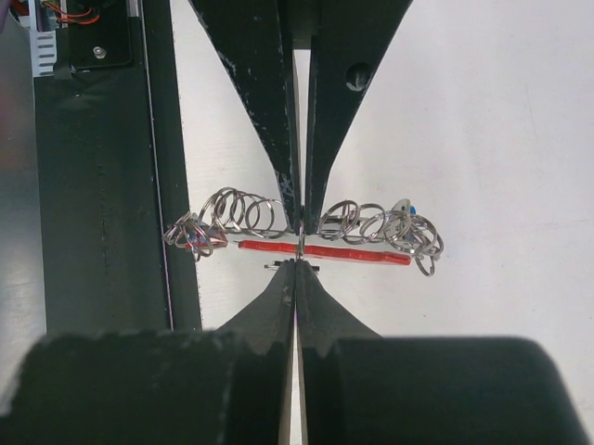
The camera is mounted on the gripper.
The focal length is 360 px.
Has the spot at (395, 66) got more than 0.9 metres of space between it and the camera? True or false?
False
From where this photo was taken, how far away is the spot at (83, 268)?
The estimated depth of the spot at (83, 268) from the camera is 0.399 metres.
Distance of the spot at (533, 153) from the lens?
From the viewpoint of this photo, the spot at (533, 153) is 0.458 metres away.
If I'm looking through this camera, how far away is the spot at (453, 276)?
From the viewpoint of this photo, the spot at (453, 276) is 0.433 metres away.
